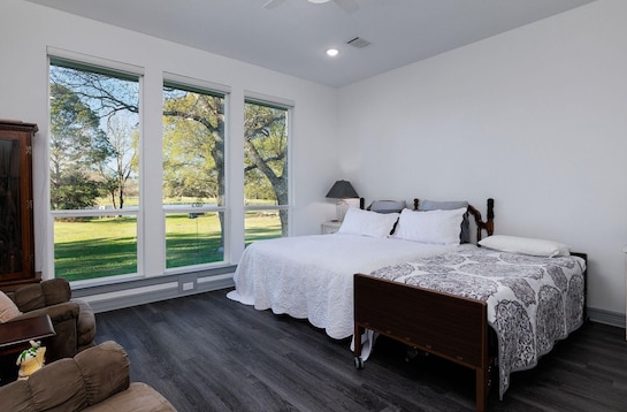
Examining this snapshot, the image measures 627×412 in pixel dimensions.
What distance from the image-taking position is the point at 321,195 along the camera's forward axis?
18.6ft

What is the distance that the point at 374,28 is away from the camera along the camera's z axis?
11.8ft

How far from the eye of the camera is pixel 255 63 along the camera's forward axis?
4766 mm

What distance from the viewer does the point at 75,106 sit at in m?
3.73

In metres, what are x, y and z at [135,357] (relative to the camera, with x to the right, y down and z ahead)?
(-1.37, 1.16, 2.73)

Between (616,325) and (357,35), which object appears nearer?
(616,325)

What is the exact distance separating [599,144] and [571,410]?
2.46m

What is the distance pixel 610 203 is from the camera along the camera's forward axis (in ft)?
9.89

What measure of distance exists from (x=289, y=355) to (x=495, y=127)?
3292mm

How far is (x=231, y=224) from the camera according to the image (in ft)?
15.4

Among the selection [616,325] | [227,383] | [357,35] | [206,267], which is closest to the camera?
[227,383]

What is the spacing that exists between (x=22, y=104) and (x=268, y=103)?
9.07 ft

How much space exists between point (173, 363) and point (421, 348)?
1.81 m

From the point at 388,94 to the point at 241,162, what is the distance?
237cm

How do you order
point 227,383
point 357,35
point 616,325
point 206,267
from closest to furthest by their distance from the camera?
point 227,383 < point 616,325 < point 357,35 < point 206,267

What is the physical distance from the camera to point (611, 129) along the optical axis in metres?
3.00

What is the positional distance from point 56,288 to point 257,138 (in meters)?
3.14

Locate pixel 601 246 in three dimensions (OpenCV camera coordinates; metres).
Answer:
(2.74, 0.39, 3.08)

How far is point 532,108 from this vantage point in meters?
3.51

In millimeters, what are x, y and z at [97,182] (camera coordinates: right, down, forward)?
(-2352, -262, 3859)

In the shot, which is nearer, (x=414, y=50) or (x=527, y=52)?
(x=527, y=52)

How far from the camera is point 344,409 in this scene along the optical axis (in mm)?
2002

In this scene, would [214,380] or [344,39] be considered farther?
[344,39]
